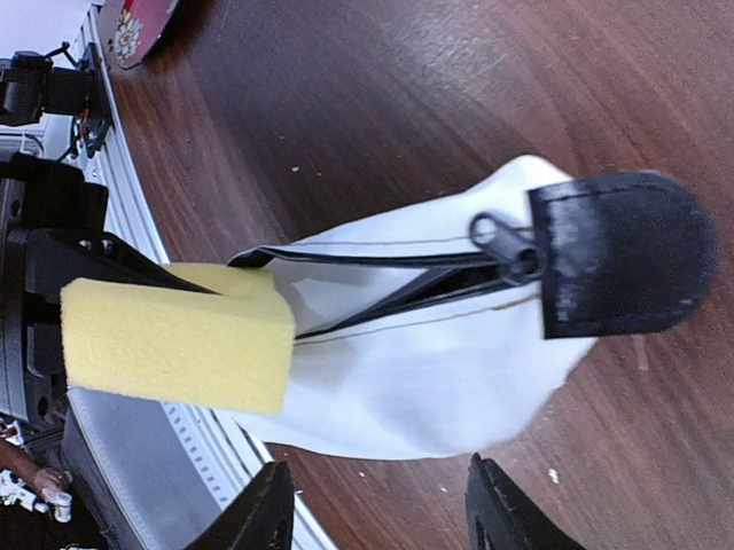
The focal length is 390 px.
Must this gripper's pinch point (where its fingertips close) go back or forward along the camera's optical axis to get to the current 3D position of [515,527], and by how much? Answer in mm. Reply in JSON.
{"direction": "back", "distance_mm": 32}

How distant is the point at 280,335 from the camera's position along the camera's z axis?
4.12 inches

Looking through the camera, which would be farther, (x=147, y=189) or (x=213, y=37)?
(x=147, y=189)

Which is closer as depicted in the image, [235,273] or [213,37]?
[235,273]

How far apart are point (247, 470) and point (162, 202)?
242 mm

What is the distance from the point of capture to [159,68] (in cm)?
29.9

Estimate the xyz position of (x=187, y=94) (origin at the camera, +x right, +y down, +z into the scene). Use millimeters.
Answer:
(-154, -148, 276)

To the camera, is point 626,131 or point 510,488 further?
point 626,131

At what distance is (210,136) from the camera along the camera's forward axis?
0.26 meters

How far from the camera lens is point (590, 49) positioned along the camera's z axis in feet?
0.45

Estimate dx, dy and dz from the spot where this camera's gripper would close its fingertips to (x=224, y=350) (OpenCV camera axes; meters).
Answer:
(-0.043, -0.033, 0.008)

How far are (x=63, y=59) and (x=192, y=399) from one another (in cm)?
71.8

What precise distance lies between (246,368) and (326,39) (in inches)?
7.67

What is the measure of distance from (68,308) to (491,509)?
0.12 metres

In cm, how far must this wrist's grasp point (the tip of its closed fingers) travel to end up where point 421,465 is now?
12.6

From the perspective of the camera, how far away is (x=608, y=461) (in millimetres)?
150

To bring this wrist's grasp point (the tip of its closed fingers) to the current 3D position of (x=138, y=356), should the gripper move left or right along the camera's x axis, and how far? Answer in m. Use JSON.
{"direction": "left", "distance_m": 0.067}

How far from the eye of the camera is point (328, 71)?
20.5 cm

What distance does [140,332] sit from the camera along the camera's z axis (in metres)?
0.09

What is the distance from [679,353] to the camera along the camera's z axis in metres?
0.13

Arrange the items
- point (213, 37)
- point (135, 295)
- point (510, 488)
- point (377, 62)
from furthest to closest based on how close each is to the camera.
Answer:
1. point (213, 37)
2. point (377, 62)
3. point (135, 295)
4. point (510, 488)

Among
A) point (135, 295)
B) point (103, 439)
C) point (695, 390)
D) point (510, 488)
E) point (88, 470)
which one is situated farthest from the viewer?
point (88, 470)

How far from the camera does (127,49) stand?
31.5cm

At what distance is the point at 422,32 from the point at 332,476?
0.903ft

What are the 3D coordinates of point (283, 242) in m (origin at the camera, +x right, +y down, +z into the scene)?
(-0.055, -0.019, 0.235)

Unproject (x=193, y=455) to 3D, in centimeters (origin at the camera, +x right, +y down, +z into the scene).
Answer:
(-17.7, 18.0, 32.7)

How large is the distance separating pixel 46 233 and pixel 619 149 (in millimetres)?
218
